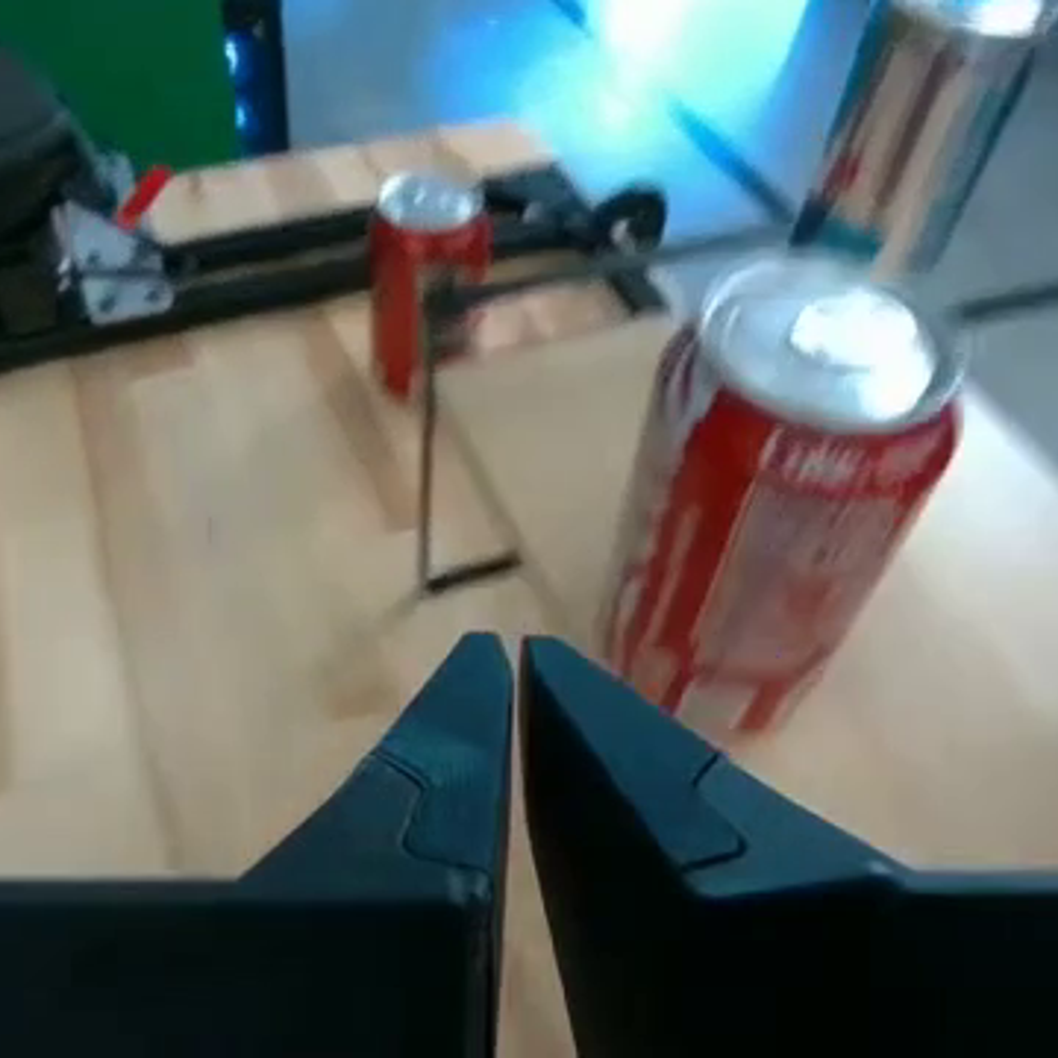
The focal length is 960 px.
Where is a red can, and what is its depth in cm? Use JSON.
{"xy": [803, 427], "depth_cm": 18.7}
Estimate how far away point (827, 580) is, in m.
0.209
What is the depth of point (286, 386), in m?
0.589
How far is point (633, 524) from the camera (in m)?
0.242
